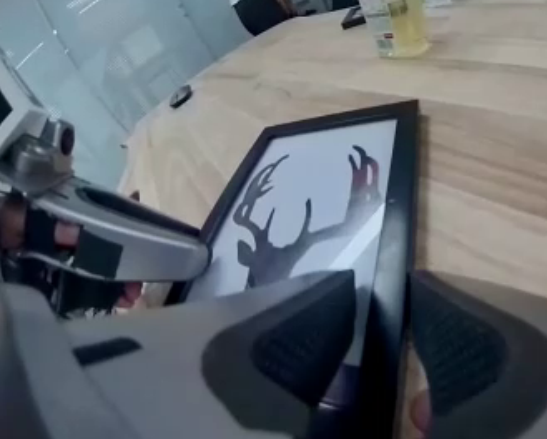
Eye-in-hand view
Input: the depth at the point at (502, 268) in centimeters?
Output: around 8.0 cm
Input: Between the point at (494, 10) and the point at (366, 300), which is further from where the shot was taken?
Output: the point at (494, 10)
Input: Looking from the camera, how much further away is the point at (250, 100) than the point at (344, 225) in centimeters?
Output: around 23.0 cm
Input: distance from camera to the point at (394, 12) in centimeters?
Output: around 17.2 cm
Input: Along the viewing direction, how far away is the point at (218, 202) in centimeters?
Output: around 21.2 cm
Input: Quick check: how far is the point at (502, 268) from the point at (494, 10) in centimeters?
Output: around 38.6 cm
